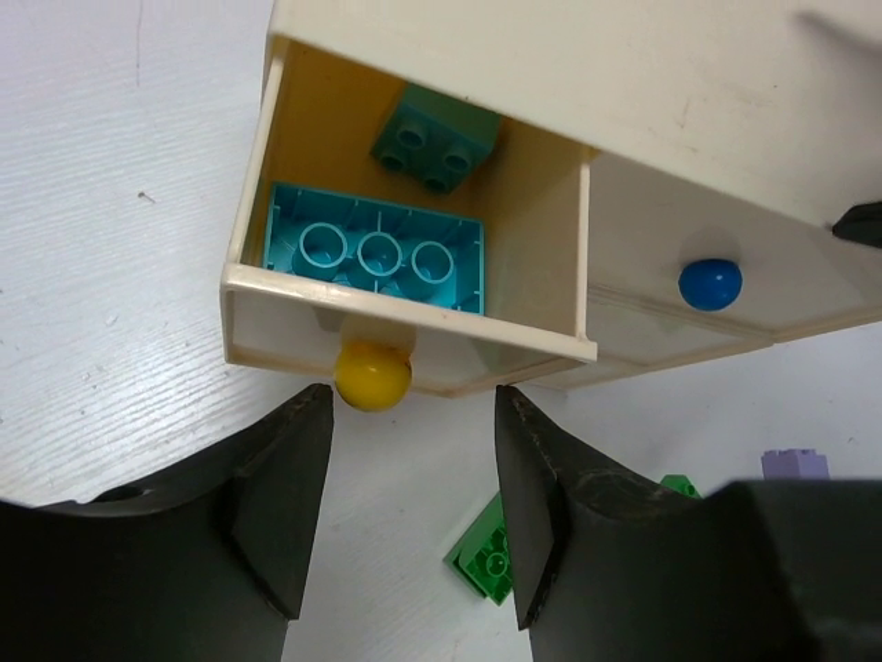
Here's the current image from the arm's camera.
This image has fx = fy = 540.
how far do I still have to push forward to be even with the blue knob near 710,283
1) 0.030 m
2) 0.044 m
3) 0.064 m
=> 2
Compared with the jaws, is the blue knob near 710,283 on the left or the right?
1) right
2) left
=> 1
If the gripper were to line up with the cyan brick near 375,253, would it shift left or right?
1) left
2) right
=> 1
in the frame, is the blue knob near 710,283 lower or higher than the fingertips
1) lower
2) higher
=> 2
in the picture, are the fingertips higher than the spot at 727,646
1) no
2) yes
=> 2
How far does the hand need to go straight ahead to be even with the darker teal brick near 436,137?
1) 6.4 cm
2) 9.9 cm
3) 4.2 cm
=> 1
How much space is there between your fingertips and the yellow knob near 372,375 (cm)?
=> 2.1 cm
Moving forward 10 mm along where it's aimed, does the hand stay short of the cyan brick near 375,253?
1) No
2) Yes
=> 2
